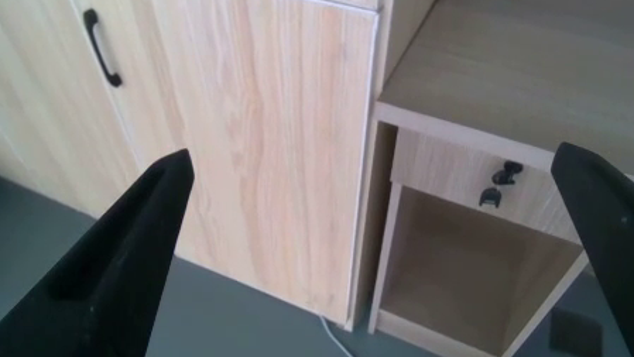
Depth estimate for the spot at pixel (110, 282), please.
It's roughly 9 cm from the lens.
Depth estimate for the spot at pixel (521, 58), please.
It's roughly 61 cm from the lens.
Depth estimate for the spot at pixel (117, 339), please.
It's roughly 9 cm from the lens.
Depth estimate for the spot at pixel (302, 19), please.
It's roughly 51 cm from the lens.
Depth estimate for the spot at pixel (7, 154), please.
It's roughly 120 cm from the lens.
